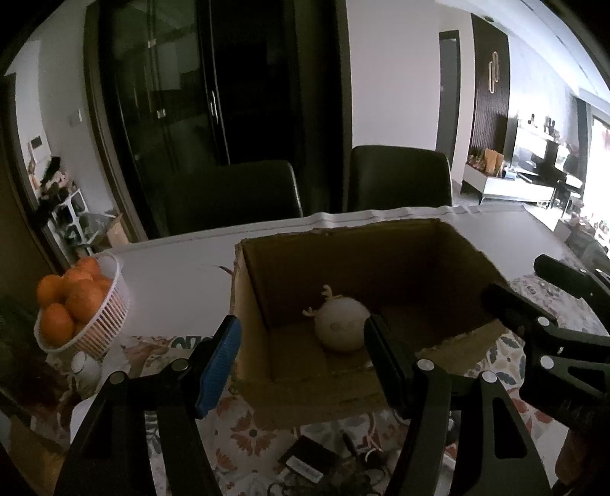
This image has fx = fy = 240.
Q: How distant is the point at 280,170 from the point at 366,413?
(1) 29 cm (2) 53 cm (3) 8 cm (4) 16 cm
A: (2)
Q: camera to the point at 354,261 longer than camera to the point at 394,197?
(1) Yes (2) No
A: (2)
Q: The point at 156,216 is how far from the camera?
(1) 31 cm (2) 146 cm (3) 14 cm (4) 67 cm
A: (2)
